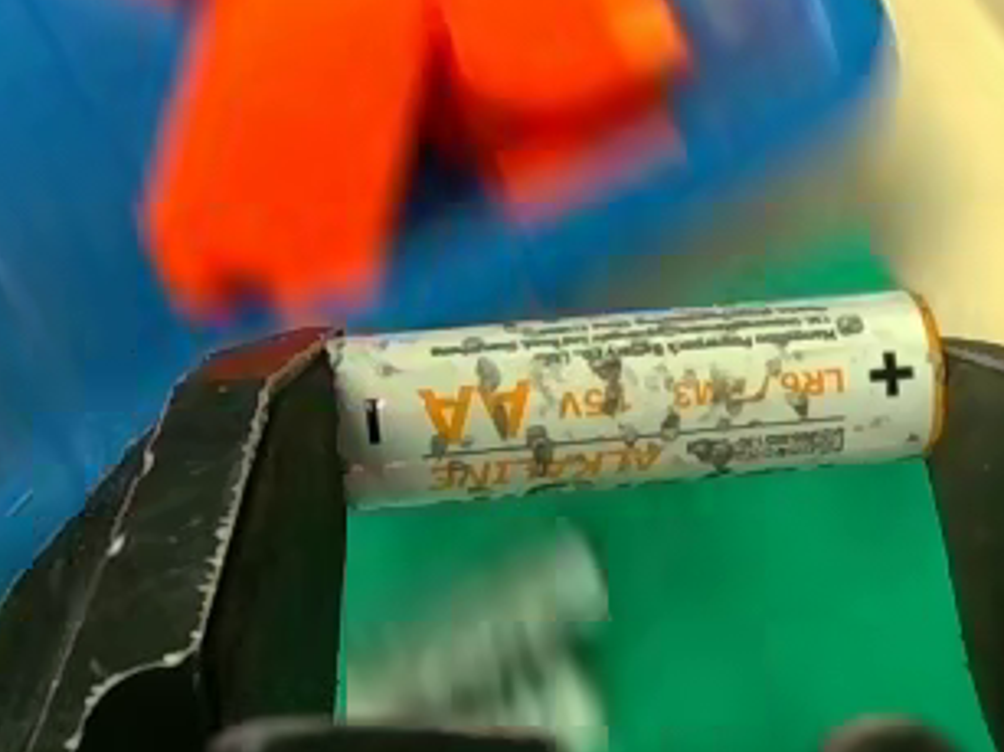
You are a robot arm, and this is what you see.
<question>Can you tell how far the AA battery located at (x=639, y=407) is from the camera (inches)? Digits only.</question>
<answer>3.8</answer>
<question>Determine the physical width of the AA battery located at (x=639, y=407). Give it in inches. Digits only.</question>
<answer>0.5</answer>
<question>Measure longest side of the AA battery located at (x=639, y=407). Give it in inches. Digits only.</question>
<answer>1.9</answer>
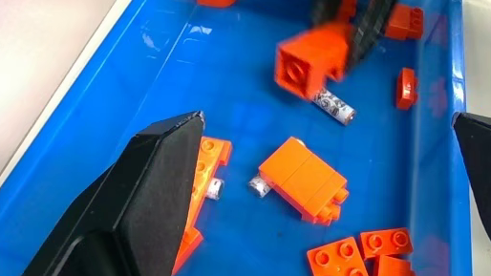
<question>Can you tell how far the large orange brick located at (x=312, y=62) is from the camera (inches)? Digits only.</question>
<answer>9.4</answer>
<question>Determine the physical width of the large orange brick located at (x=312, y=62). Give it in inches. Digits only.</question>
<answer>1.9</answer>
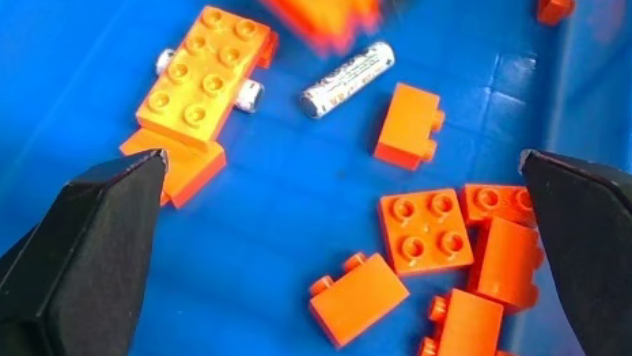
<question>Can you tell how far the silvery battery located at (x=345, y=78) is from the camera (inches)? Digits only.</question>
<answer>8.5</answer>
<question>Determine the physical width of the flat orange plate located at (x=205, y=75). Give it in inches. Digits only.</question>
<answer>1.1</answer>
